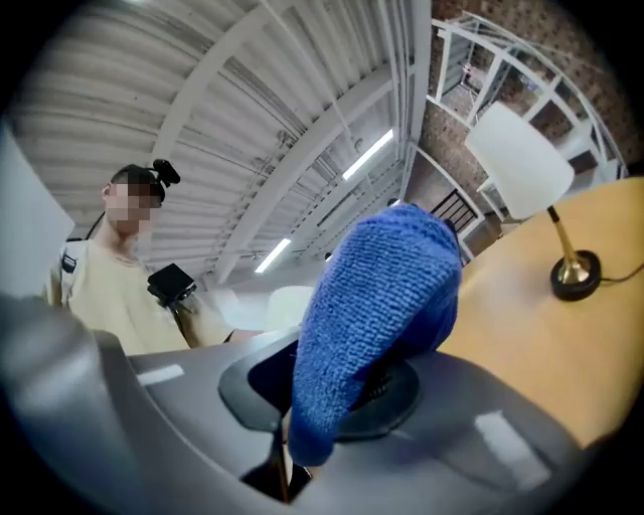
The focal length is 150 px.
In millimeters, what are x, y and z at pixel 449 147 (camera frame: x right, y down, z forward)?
(2395, -1988, 2027)

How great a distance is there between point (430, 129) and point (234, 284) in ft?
18.144

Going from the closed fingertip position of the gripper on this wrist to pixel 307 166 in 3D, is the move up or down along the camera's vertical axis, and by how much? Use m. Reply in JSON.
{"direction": "up", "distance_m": 1.291}

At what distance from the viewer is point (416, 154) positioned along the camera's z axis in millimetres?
3167

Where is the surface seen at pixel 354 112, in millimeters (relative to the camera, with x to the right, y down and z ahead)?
(420, -1849, 1559)

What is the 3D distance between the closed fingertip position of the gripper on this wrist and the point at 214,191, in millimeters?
2371

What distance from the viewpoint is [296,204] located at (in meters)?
3.288

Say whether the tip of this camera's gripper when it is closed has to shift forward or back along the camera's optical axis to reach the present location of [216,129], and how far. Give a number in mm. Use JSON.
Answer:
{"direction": "forward", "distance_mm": 1018}

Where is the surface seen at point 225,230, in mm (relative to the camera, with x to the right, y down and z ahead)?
(-1767, -387, 2482)

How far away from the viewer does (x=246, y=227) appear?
2.456m

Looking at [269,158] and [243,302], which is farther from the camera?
[243,302]

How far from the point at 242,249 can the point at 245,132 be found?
2010 mm

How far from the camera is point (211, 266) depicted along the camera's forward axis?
115.01 inches

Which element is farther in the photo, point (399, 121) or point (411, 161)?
point (411, 161)

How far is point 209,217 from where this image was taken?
6.601 feet

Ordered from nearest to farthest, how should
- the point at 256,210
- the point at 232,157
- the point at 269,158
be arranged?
1. the point at 232,157
2. the point at 269,158
3. the point at 256,210

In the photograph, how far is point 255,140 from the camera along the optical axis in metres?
1.525

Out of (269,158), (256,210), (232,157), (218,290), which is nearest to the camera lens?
(232,157)

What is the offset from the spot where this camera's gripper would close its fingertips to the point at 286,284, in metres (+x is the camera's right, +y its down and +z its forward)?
(-1.212, 1.017, 4.811)

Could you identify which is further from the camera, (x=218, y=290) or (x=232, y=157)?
(x=218, y=290)

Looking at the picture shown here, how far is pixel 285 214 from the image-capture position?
10.924ft

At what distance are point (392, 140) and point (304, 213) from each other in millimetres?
2719

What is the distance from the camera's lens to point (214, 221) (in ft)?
7.038

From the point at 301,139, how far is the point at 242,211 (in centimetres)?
152.0

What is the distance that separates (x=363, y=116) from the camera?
207.5cm

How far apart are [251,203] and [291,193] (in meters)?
0.838

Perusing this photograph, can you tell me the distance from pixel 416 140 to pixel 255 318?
5.634 m
